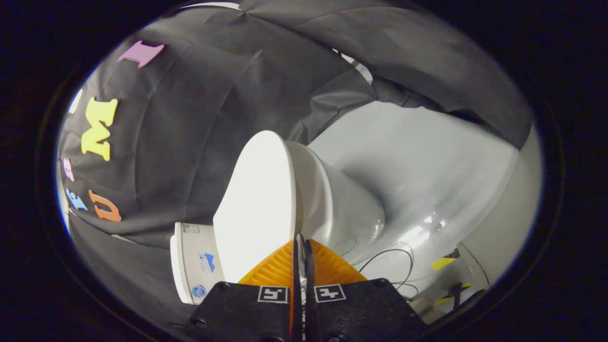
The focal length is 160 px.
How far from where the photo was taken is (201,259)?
0.373m

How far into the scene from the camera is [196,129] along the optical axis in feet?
2.341

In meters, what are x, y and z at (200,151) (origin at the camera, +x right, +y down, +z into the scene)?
(-0.591, -0.133, 0.796)

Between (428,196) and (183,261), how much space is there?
762 millimetres

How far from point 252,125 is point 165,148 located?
54.0 cm

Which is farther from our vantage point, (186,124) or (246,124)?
(246,124)

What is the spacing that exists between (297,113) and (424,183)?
83.1cm

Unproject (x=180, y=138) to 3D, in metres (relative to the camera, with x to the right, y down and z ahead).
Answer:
(-0.661, -0.206, 0.677)

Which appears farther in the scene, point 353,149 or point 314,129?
point 314,129

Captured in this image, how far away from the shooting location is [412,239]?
33.5 centimetres

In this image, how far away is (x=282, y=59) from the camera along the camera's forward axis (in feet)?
2.020

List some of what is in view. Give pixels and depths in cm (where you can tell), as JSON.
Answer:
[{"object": "pale floor", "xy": [428, 174], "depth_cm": 37.6}, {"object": "bowl", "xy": [345, 207]}, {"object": "toilet lid", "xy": [256, 205]}]

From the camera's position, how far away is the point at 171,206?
32.51 inches

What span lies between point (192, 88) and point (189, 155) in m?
0.436

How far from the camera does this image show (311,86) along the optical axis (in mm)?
787

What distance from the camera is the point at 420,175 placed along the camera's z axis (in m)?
0.400

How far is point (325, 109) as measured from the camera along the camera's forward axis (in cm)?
88.7

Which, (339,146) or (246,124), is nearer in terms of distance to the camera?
(339,146)
